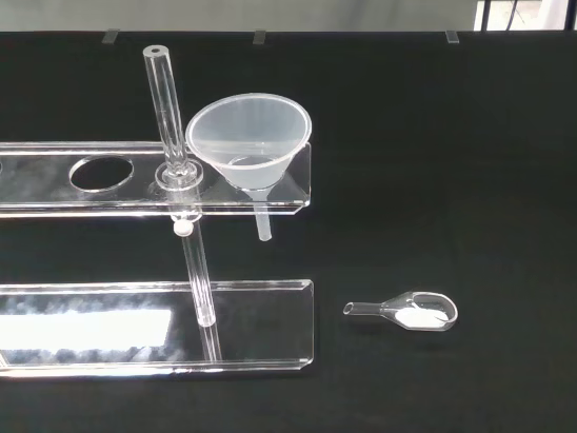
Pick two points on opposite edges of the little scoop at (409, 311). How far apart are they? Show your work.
Real span ≈ 10.7 cm
Opposite edges: (343, 311), (457, 311)
Span in pixels = 457 - 343 = 114 px
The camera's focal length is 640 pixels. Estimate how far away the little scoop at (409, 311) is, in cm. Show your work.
Distance = focal length * real span / span in pixels = 640 * 10.7 / 114 = 60.1 cm
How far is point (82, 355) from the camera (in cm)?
57.3
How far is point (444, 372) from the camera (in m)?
0.568
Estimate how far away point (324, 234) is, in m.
0.695
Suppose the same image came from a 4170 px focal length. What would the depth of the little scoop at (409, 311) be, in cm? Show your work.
Distance = focal length * real span / span in pixels = 4170 * 10.7 / 114 = 391.4 cm
